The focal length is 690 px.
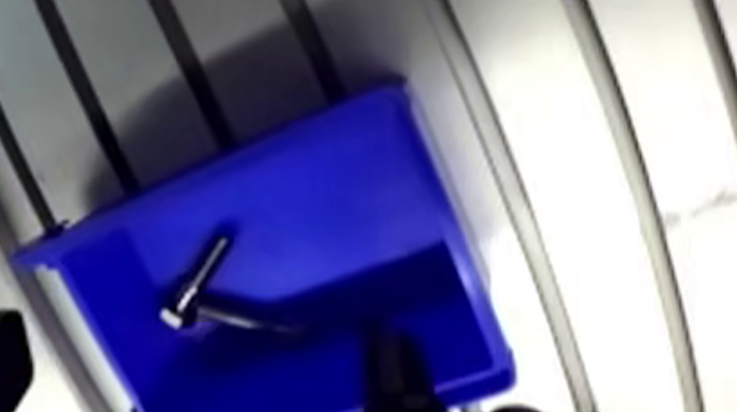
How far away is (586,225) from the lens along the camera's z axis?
0.269 m

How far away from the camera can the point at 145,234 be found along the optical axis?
29.0cm

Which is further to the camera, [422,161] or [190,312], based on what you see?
[190,312]

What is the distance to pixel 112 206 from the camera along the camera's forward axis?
0.723ft

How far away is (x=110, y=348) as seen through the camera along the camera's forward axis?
0.890ft

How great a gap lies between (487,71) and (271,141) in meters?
0.099

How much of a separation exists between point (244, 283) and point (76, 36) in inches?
5.13

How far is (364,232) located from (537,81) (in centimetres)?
9.1

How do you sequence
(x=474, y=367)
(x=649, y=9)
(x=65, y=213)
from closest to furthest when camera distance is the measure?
(x=474, y=367) < (x=649, y=9) < (x=65, y=213)

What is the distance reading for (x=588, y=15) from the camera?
9.88 inches

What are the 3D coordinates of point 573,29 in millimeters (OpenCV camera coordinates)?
(78, -67, 249)

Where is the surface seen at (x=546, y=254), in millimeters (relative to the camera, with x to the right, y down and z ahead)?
(73, 19, 274)

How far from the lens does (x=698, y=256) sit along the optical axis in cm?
26.6

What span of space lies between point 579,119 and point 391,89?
101 millimetres

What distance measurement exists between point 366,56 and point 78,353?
20.4 cm

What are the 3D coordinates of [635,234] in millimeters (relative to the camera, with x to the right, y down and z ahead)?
(109, 11, 267)

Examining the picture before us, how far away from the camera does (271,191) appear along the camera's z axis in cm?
27.9

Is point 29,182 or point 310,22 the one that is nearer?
point 310,22

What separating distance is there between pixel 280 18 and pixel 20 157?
0.473 ft

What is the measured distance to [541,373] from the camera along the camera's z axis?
0.291m

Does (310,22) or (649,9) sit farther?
(310,22)

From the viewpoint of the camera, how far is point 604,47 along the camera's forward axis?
252mm

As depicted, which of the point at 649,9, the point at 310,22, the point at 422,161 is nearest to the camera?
the point at 422,161
